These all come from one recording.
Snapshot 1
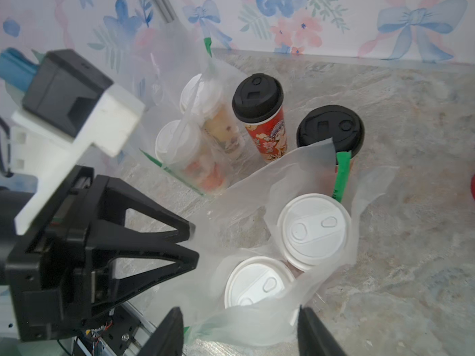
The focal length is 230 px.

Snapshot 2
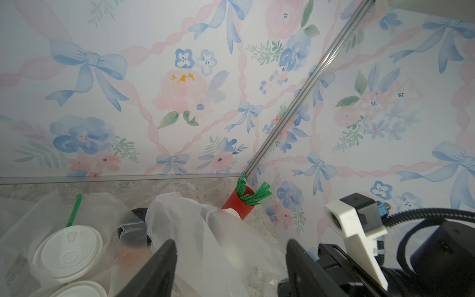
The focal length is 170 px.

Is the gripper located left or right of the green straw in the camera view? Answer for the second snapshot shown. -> Right
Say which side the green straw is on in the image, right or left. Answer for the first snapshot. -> Right
